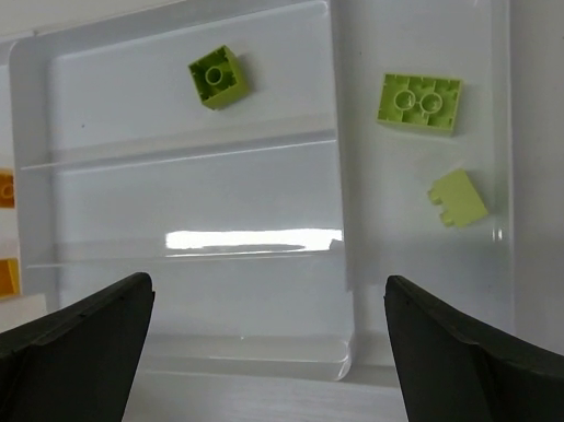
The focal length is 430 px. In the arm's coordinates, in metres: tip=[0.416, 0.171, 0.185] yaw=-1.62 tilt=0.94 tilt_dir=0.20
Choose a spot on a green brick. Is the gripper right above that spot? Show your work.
Green brick: at (216, 72)
Where the gripper would land: (347, 262)
Offset right in the image ~ -0.093 m
Offset up in the image ~ 0.135 m
Image right, in the arm's axes = (cos(yaw), sin(yaw)) = (cos(-1.62), sin(-1.62)) = (-0.049, -0.999)
Image up, in the arm's axes = (-sin(yaw), cos(yaw)) = (0.999, -0.049)
Move = offset right * image right + offset up * image up = -0.093 * (-0.049, -0.999) + 0.135 * (0.999, -0.049) = (0.139, 0.086) m
New position = tip + move = (0.416, 0.171) + (0.139, 0.086) = (0.555, 0.257) m
Length of the move = sqrt(0.139**2 + 0.086**2) = 0.163 m
Lined up (within 0.02 m)? 0.163 >= 0.02, so no
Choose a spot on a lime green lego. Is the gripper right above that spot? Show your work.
Lime green lego: at (455, 192)
Where the gripper would land: (347, 262)
Offset right in the image ~ 0.066 m
Offset up in the image ~ 0.042 m
Image right, in the arm's axes = (cos(yaw), sin(yaw)) = (cos(-1.62), sin(-1.62)) = (-0.049, -0.999)
Image up, in the arm's axes = (-sin(yaw), cos(yaw)) = (0.999, -0.049)
Move = offset right * image right + offset up * image up = 0.066 * (-0.049, -0.999) + 0.042 * (0.999, -0.049) = (0.039, -0.068) m
New position = tip + move = (0.416, 0.171) + (0.039, -0.068) = (0.455, 0.103) m
Length of the move = sqrt(0.039**2 + (-0.068)**2) = 0.078 m
Lined up (within 0.02 m)? 0.078 >= 0.02, so no
